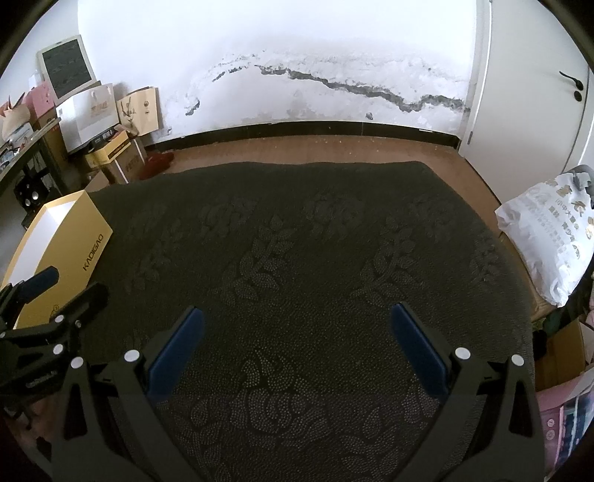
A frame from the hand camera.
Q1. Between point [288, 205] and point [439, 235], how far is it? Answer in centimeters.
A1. 23.2cm

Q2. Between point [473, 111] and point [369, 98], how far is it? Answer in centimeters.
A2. 79.3cm

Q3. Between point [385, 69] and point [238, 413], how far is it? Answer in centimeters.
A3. 166.6cm

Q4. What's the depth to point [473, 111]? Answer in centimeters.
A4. 104.4cm

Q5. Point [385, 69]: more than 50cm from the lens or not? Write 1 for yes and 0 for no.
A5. 1

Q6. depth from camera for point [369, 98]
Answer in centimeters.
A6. 122.9cm

